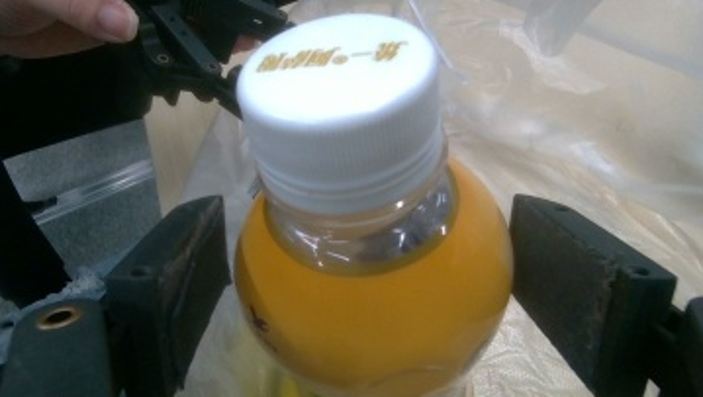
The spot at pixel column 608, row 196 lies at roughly 9.4 in from the camera.
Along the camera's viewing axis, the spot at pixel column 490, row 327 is 3.2 in out.
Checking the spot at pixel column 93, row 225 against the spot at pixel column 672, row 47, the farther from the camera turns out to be the spot at pixel column 93, row 225.
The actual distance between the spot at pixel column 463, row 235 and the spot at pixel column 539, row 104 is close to 8.6 in.
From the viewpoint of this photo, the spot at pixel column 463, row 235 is 3.0 in away.
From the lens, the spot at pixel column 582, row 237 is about 3.0 in away.
